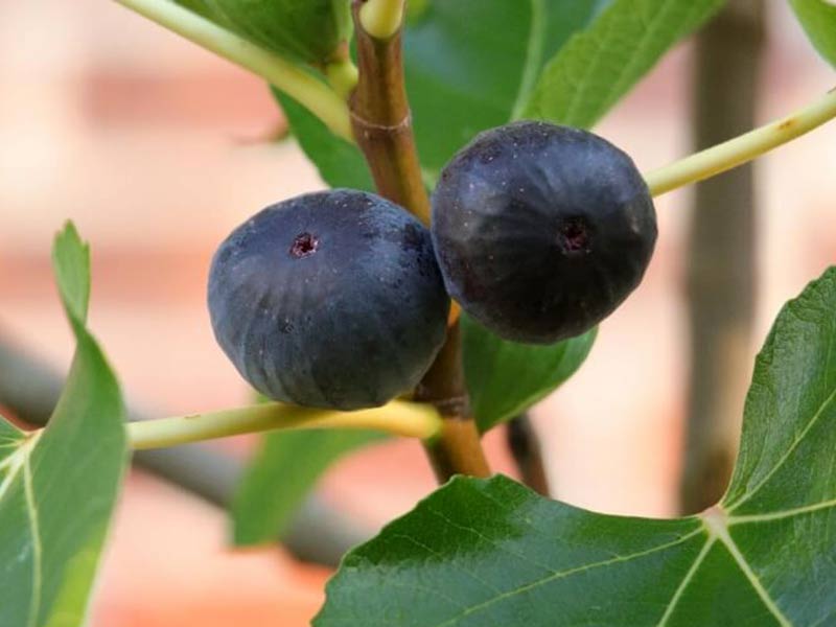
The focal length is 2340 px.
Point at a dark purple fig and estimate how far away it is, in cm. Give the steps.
Location: (328, 300)
Endpoints: (209, 287), (447, 310)
Size in the image = √((447 − 209)² + (310 − 287)²) = 239 px
Real size ≈ 4.0 cm
Distance = focal length × real size / size in the image = 2340 × 4.0 / 239 = 39.2 cm
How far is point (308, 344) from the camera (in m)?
0.386
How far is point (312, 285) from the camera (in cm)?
38.6
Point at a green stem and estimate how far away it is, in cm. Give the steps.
Location: (281, 419)
Endpoints: (128, 432), (438, 416)
Size in the image = √((438 − 128)² + (432 − 416)²) = 310 px
Real size ≈ 5.4 cm
Distance = focal length × real size / size in the image = 2340 × 5.4 / 310 = 40.8 cm
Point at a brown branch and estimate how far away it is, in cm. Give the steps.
Location: (527, 453)
Endpoints: (515, 417), (543, 495)
Size in the image = √((543 − 515)² + (495 − 417)²) = 83 px
Real size ≈ 1.9 cm
Distance = focal length × real size / size in the image = 2340 × 1.9 / 83 = 53.6 cm
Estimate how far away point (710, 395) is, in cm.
62.3
